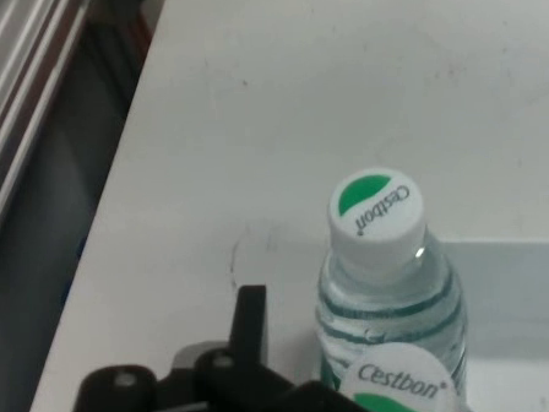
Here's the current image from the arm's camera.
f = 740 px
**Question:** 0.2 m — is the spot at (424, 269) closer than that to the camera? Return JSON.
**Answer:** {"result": false}

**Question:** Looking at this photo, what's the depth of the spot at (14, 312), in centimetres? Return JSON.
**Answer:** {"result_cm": 79.8}

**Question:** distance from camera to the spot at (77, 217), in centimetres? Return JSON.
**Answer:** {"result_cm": 93.8}

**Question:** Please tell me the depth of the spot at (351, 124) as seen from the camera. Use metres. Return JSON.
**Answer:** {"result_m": 0.522}

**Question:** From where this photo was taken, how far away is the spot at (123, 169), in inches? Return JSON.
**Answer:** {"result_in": 21.2}

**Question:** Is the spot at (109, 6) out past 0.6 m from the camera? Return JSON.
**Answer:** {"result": true}

